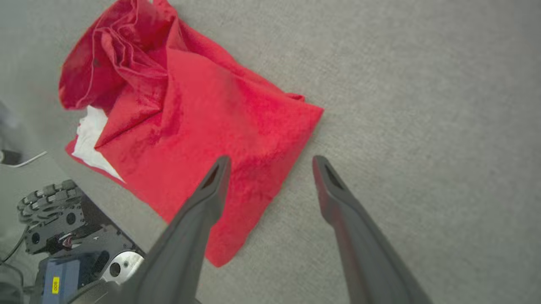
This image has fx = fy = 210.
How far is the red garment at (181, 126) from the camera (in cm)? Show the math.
True size ≈ 19.7 cm
Edges: (71, 50), (277, 193)
Size in pixels = √((277 − 71)² + (193 − 50)²) = 251 px
Depth = focal length × true size ÷ size in pixels = 210 × 19.7 ÷ 251 = 16.5 cm
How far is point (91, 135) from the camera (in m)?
0.194
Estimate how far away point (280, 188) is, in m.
0.172
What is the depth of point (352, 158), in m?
0.167
